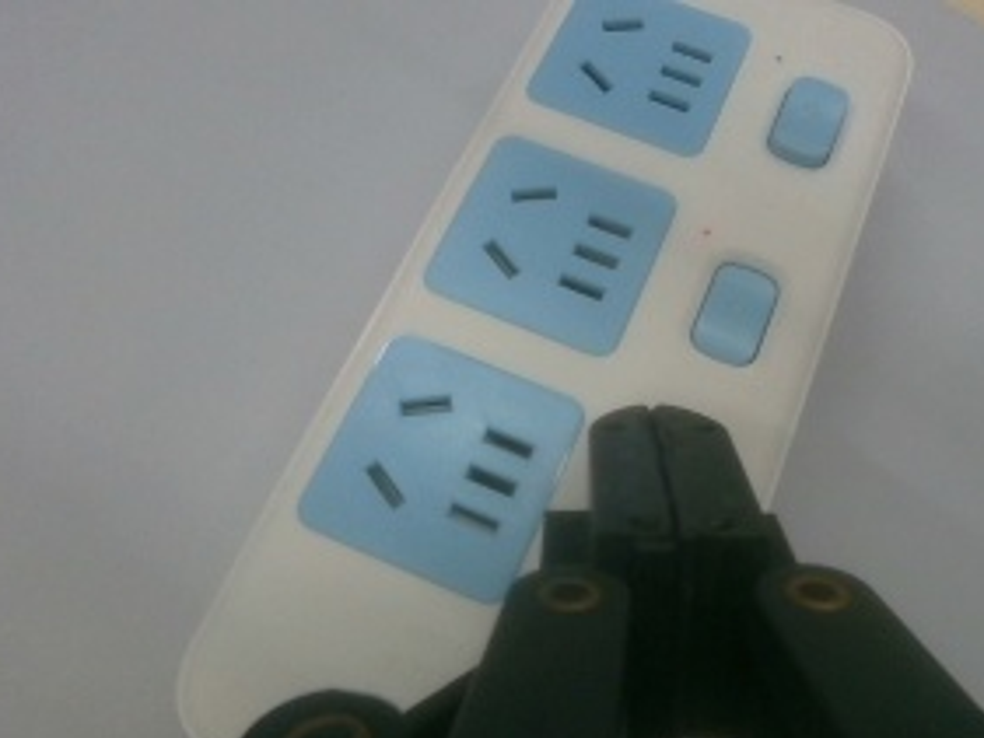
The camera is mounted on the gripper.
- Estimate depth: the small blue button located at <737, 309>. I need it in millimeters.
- 128 millimeters
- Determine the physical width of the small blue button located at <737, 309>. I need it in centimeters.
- 1.1 centimeters
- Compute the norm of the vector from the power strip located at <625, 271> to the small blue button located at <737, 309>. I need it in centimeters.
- 2.0 centimeters
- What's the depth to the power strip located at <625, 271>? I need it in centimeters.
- 12.9 centimeters
